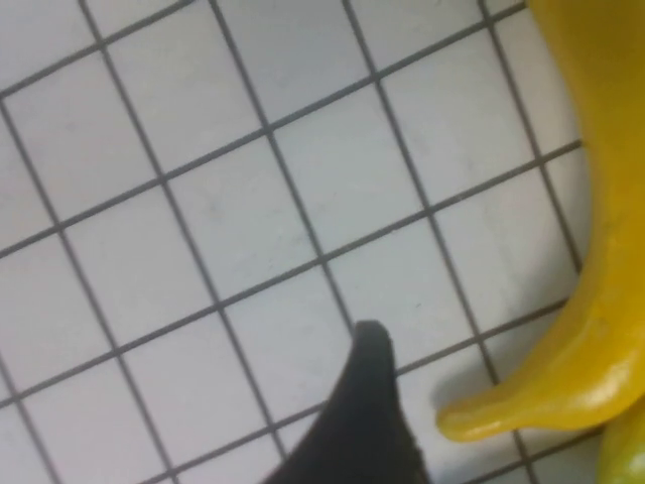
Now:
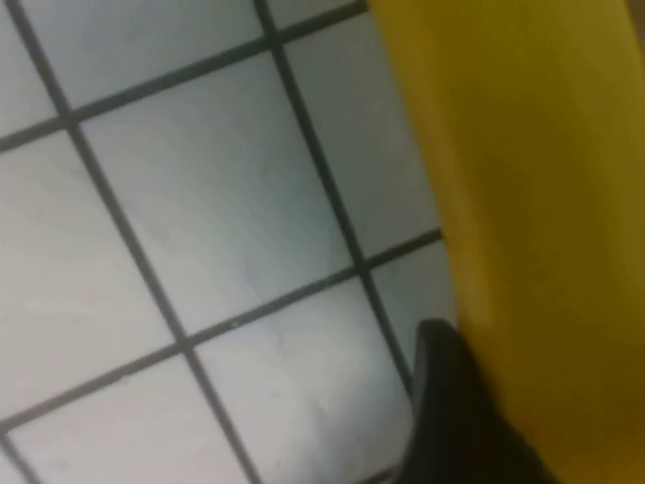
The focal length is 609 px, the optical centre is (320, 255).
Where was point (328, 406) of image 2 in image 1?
[517, 254]
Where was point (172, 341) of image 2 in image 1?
[422, 209]
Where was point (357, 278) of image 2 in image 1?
[537, 168]
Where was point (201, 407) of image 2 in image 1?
[437, 250]
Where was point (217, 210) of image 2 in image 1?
[451, 126]
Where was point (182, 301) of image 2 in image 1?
[429, 183]
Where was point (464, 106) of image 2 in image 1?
[609, 49]
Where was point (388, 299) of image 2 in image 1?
[558, 183]
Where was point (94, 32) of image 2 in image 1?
[387, 26]
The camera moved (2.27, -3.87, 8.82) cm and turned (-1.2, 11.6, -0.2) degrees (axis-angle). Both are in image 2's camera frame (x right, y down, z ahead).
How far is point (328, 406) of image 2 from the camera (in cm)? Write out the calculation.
Same point in image 1: (517, 254)
Lens distortion: small
Corrected for the turn = (517, 254) rotated by (1.2, -11.6, 0.2) degrees = (388, 242)
Parallax in y = 242 − 406 = -164 px
Pixels from centre = 242 − 255 = -13 px
Depth = (focal length × move down − pixels from centre × move ahead) ÷ parallax = (609 × (-3.87) − (-13) × 8.82) ÷ (-164) = (-2356.83 − (-114.66)) ÷ (-164) = -2242.17 ÷ (-164) = 13.7 cm
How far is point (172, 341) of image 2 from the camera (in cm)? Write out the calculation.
Same point in image 1: (422, 209)
Lens distortion: small
Corrected for the turn = (422, 209) rotated by (1.2, -11.6, 0.2) degrees = (298, 197)
Parallax in y = 197 − 341 = -144 px
Pixels from centre = 197 − 255 = -58 px
Depth = (focal length × move down − pixels from centre × move ahead) ÷ parallax = (609 × (-3.87) − (-58) × 8.82) ÷ (-144) = (-2356.83 − (-511.56)) ÷ (-144) = -1845.27 ÷ (-144) = 12.8 cm
